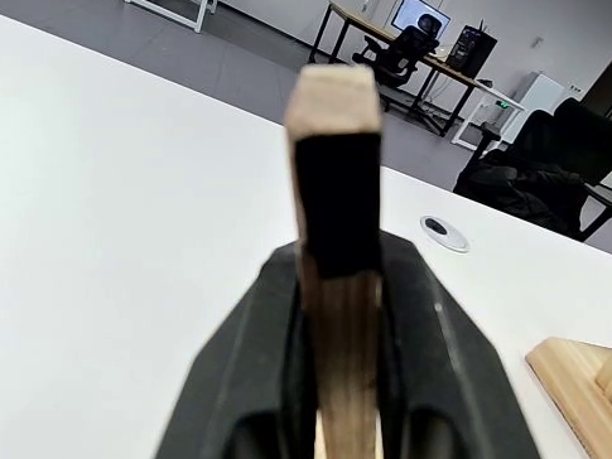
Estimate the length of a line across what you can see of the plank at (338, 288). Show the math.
Physical size ≈ 1.3 cm
Opposite edges: (299, 288), (380, 288)
Apparent size = 380 − 299 = 81 px
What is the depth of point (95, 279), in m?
0.22
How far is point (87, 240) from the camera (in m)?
0.23
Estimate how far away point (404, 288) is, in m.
0.07
